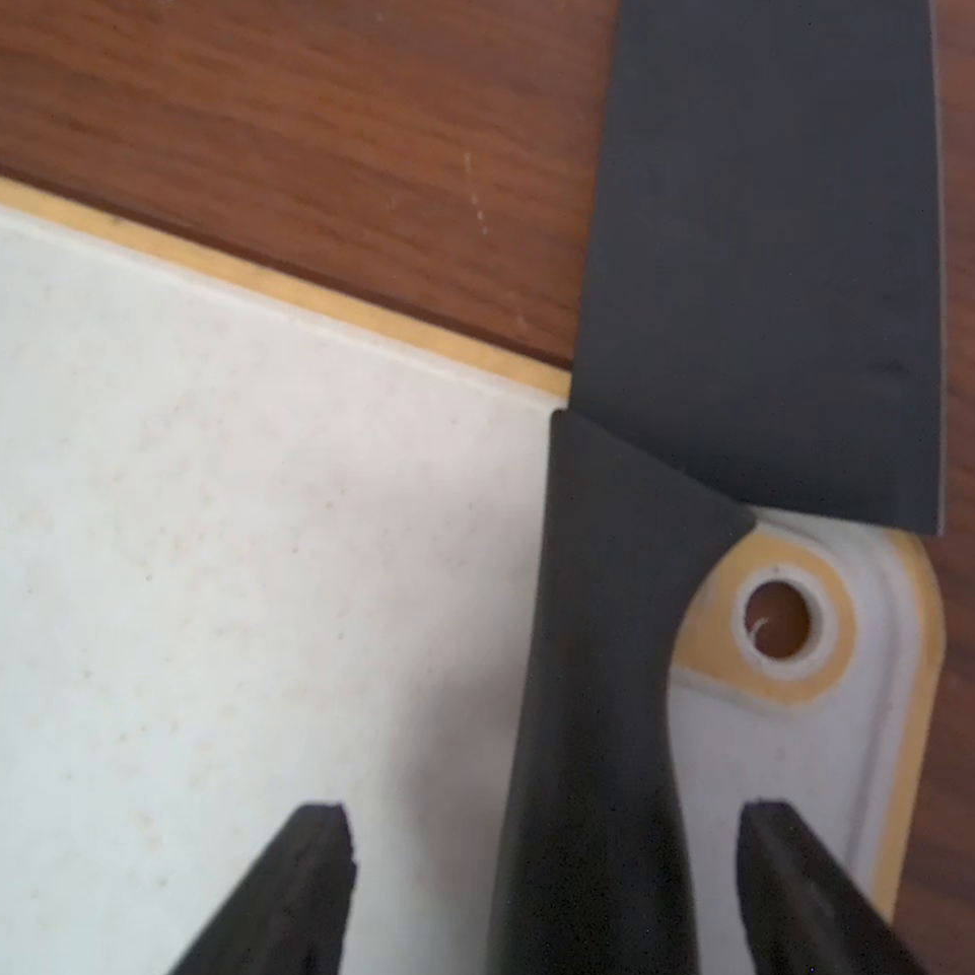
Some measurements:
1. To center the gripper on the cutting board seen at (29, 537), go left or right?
Left.
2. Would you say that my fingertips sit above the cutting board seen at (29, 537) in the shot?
No.
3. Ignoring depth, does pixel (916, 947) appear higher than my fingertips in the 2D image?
No.
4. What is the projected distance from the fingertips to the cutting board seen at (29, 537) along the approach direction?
3.9 centimetres.
